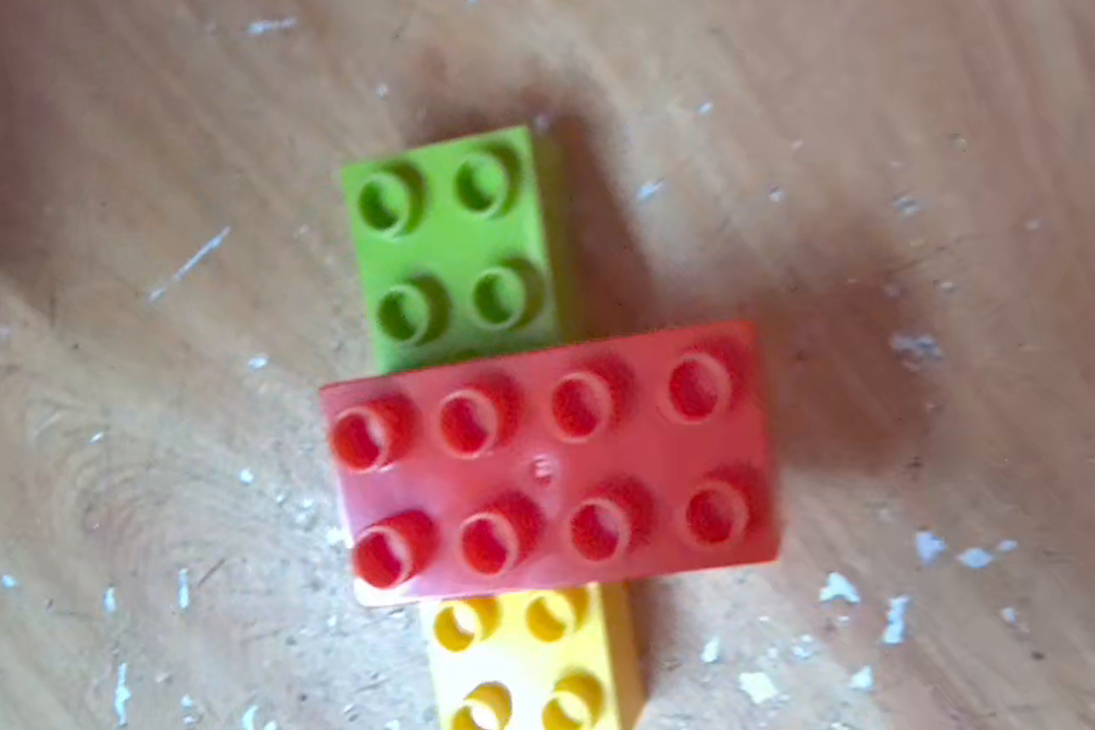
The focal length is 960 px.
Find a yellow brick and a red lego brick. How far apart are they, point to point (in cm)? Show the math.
Yellow brick: pixel (536, 671), depth ≈ 16.0 cm
Red lego brick: pixel (556, 469), depth ≈ 13.4 cm
Gap across the image ≈ 3.2 cm
Depth gap = 16.0 - 13.4 = 2.6 cm
Total distance = √(gap across the image² + depth gap²) = √(3.2² + 2.6²) = 4.1 cm
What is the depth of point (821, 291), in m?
0.16
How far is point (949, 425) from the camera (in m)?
0.16
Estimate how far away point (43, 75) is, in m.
0.18
